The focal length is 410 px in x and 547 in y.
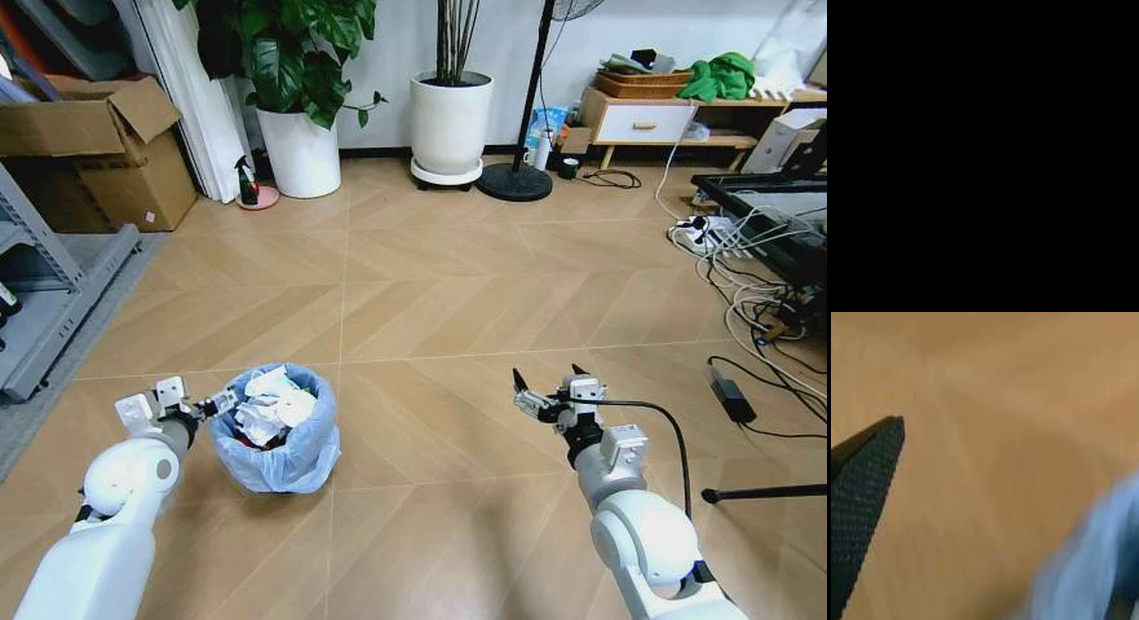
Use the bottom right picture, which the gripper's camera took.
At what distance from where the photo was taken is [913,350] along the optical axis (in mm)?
492

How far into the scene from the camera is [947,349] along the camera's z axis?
0.50 m

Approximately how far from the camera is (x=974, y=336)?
50.9 cm

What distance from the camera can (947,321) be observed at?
1.697ft

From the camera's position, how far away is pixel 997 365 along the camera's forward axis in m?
0.49

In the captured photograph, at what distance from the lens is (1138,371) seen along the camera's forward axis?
1.673 ft
